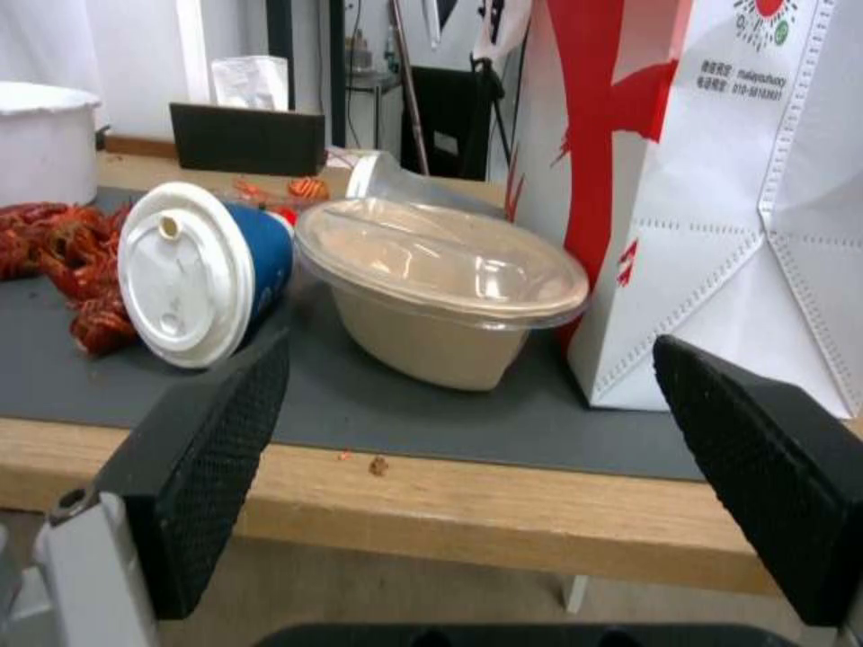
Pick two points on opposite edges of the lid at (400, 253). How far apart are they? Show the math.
Physical size ≈ 19.5 cm
Edge pixels: (296, 230), (587, 294)
Size in pixels = sqrt((587 - 296)^2 + (294 - 230)^2) = 298 px
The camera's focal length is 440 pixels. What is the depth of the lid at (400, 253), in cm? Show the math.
Distance from the camera = focal length * physical size / size in pixels = 440 * 19.5 / 298 = 28.8 cm
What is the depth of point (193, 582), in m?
0.076
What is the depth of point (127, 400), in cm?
26.2
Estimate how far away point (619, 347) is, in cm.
27.1
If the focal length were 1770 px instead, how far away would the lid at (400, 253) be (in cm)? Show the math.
Distance from the camera = focal length * physical size / size in pixels = 1770 * 19.5 / 298 = 115.8 cm
